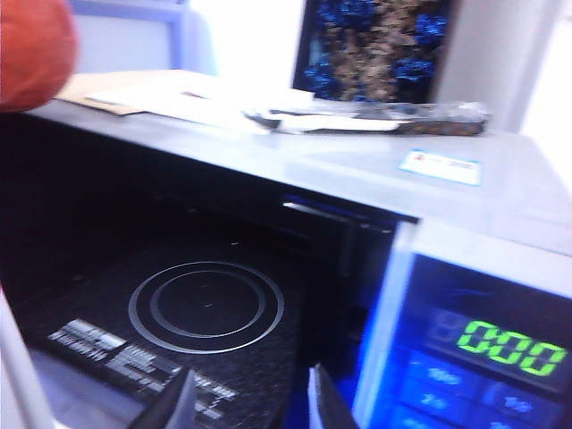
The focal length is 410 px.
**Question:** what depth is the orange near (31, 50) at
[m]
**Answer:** about 0.205 m

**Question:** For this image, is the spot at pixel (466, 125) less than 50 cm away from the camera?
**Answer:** yes

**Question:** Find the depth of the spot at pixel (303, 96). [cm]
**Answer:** about 44.9 cm

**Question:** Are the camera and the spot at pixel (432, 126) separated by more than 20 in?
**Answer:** no

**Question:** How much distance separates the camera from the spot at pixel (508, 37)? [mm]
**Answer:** about 620 mm

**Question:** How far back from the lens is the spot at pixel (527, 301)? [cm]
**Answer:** about 14.0 cm

